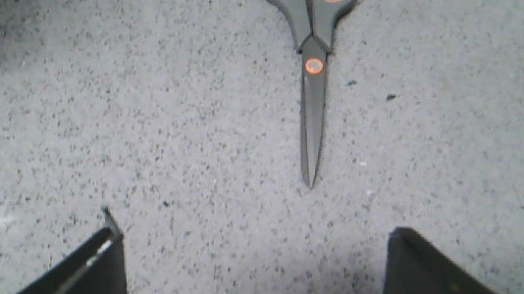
(1) depth of the scissors
In centimetres, please. Format: JSON
Solution: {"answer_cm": 32.6}
(2) The scissors is on the left or the right of the end effector? Format: JSON
Solution: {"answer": "right"}
